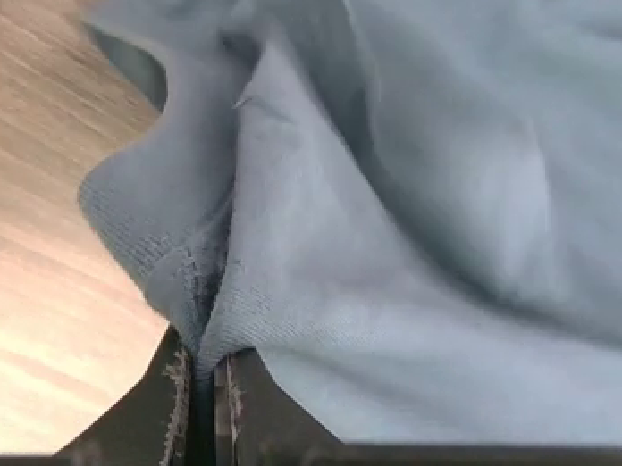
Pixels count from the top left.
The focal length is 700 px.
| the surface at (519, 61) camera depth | 40 cm |
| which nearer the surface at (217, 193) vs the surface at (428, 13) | the surface at (217, 193) |
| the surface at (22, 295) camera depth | 30 cm |
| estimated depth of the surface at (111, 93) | 30 cm |
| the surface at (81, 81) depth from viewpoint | 30 cm |
